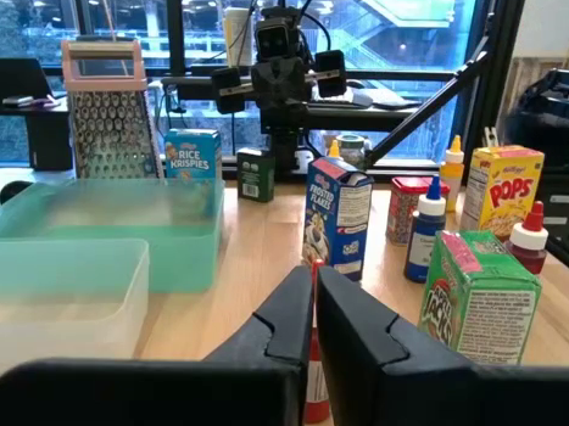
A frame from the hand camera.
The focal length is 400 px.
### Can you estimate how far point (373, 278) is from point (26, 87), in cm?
226.3 centimetres

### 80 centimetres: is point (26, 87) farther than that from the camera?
Yep

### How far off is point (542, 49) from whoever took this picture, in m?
0.752 metres

